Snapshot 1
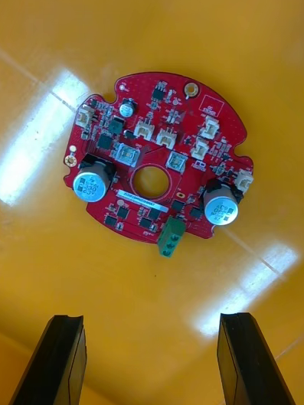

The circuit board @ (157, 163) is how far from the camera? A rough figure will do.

The depth is 15 centimeters.

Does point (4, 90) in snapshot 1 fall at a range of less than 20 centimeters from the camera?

Yes

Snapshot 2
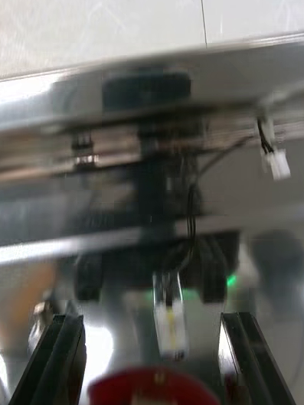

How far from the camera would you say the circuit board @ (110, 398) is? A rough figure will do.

The circuit board @ (110, 398) sits about 13 centimeters away.

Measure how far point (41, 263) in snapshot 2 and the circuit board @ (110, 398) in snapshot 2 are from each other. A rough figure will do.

My estimate is 7 centimeters.

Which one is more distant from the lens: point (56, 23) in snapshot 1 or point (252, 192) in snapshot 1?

point (252, 192) in snapshot 1

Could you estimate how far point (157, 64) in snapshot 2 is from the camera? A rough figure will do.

Looks like 7 centimeters.

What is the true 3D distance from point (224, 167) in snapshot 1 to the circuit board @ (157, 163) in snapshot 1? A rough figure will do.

It's about 3 centimeters.

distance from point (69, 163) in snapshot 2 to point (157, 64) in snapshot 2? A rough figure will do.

Somewhere around 5 centimeters.

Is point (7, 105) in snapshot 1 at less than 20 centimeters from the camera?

Yes

